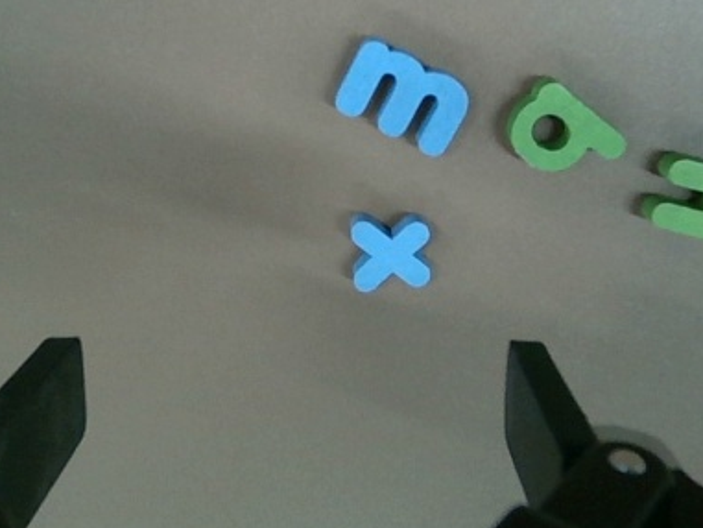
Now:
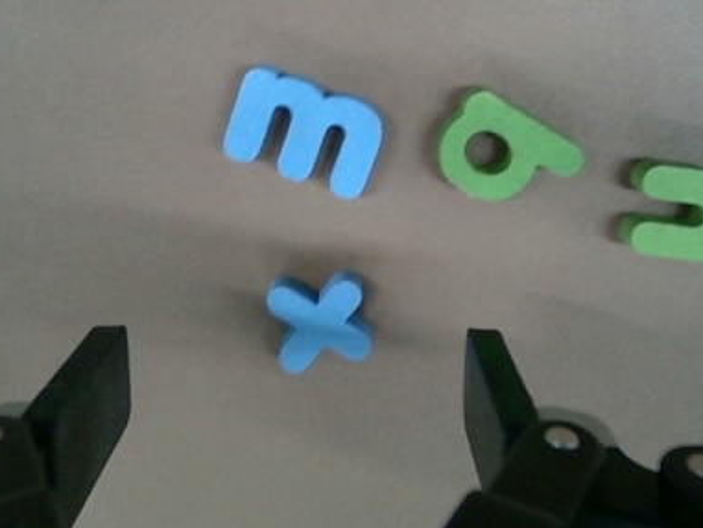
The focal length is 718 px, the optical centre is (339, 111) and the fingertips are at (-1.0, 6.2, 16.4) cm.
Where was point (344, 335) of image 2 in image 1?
[409, 265]
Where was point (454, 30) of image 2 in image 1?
[533, 26]
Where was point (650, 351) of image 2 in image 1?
[649, 306]
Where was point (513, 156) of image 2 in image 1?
[570, 137]
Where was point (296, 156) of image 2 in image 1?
[394, 117]
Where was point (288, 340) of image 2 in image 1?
[363, 265]
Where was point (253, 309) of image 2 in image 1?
[337, 236]
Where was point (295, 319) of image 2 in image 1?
[371, 248]
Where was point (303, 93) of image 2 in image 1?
[409, 65]
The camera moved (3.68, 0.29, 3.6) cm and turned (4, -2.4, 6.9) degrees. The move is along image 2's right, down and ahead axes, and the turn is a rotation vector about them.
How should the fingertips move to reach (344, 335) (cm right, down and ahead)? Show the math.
In image 1: (409, 265)
Lens distortion: small
Without the rotation = (409, 265) rotated by (-4, 2.4, -6.9) degrees = (462, 308)
Disparity in x = 462 - 344 = 118 px
Pixels from centre = 462 - 339 = 123 px
Depth = (focal length * move right - pixels from centre * move ahead) / disparity = (718 * 3.68 - 123 * 3.6) / 118 = (2642.24 - 442.8) / 118 = 2199.44 / 118 = 18.6 cm
Right of the camera = (x - centre x) * depth / focal length = (344 - 339) * 18.6 / 718 = 0.1 cm
Down from the camera = (y - centre y) * depth / focal length = (335 - 111) * 18.6 / 718 = 5.8 cm
Offset = (right, down, depth) - fingertips = (0.1, 5.8, 18.6) - (-1.0, 6.2, 16.4) = (1.1, -0.4, 2.2) cm
Is that point where the fingertips would close? no
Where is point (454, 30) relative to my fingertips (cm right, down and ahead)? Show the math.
In image 1: (533, 26)
Lens distortion: small
Without the rotation = (533, 26) rotated by (-4, 2.4, -6.9) degrees = (555, 51)
Disparity in x = 555 - 454 = 101 px
Pixels from centre = 555 - 339 = 216 px
Depth = (focal length * move right - pixels from centre * move ahead) / disparity = (718 * 3.68 - 216 * 3.6) / 101 = (2642.24 - 777.6) / 101 = 1864.64 / 101 = 18.5 cm
Right of the camera = (x - centre x) * depth / focal length = (454 - 339) * 18.5 / 718 = 3.0 cm
Down from the camera = (y - centre y) * depth / focal length = (30 - 111) * 18.5 / 718 = -2.1 cm
Offset = (right, down, depth) - fingertips = (3.0, -2.1, 18.5) - (-1.0, 6.2, 16.4) = (4.0, -8.3, 2.1) cm
Is that point where the fingertips would close? no
